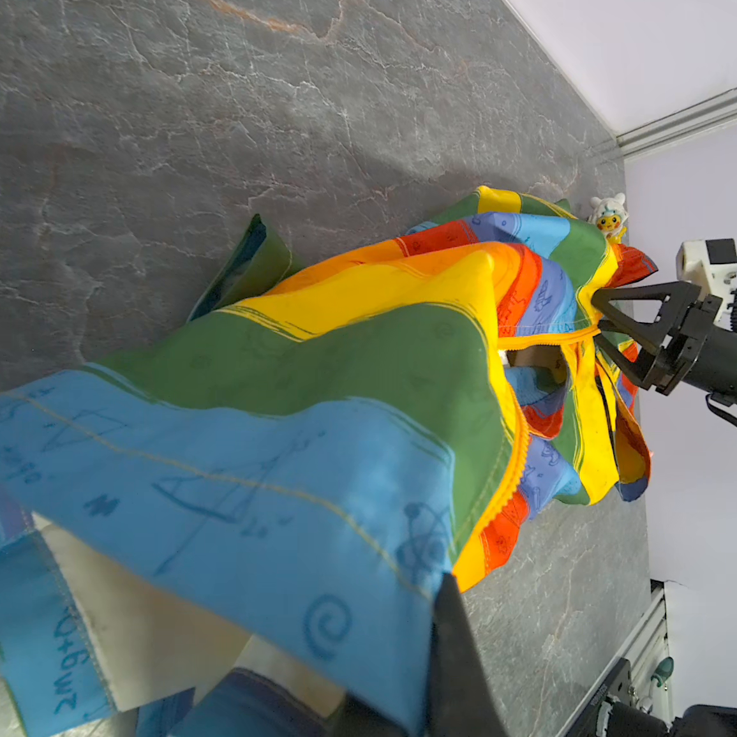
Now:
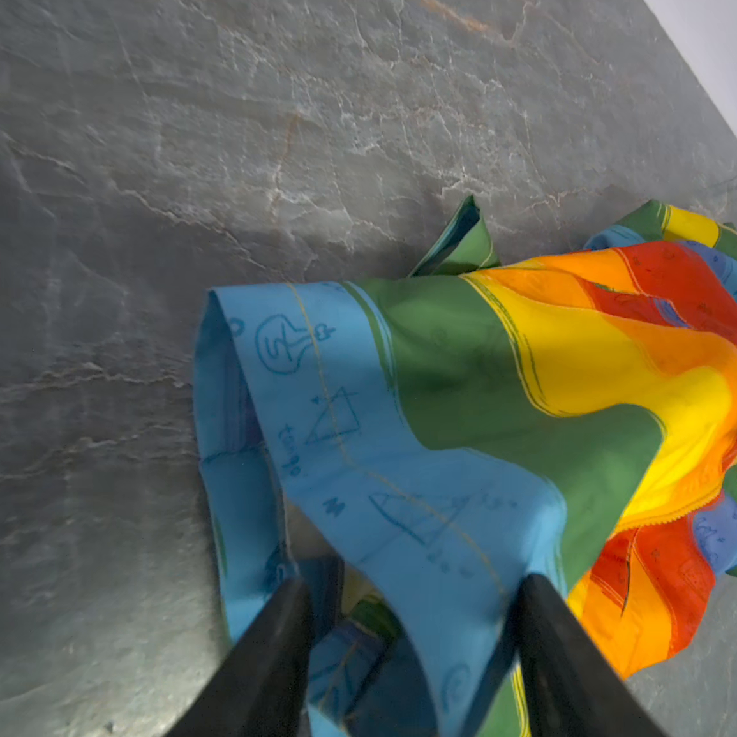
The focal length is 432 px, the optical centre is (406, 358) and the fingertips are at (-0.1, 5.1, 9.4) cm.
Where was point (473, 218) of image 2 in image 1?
[261, 235]
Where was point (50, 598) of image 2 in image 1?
out of view
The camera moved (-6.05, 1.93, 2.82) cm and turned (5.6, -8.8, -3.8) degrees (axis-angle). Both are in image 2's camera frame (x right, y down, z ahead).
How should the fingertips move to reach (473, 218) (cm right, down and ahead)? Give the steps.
Match in image 1: (261, 235)
Lens distortion: small
Without the rotation = (261, 235) rotated by (-5.6, 8.8, 3.8) degrees = (341, 277)
Disparity in x = 341 - 473 = -132 px
Pixels from centre = 341 - 406 = -65 px
Depth = (focal length · move right - pixels from centre · move ahead) / disparity = (432 · (-6.05) - (-65) · 2.82) / (-132) = (-2613.6 - (-183.3)) / (-132) = -2430.3 / (-132) = 18.4 cm
Right of the camera ≈ 2.9 cm
Down from the camera ≈ -5.6 cm
From the fingertips = (right, down, depth) - fingertips = (2.9, -5.6, 18.4) - (-0.1, 5.1, 9.4) = (3.0, -10.7, 9.0) cm
Is that point where the fingertips would close? no
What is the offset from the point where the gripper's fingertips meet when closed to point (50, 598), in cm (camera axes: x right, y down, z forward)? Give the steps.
Match in image 1: out of view, so can't triangulate
Estimated depth ≈ 11.1 cm
Right of the camera ≈ -9.2 cm
Down from the camera ≈ 5.8 cm
From the fingertips = (right, down, depth) - fingertips = (-9.2, 5.8, 11.1) - (-0.1, 5.1, 9.4) = (-9.1, 0.7, 1.7) cm
Is that point where the fingertips would close? no
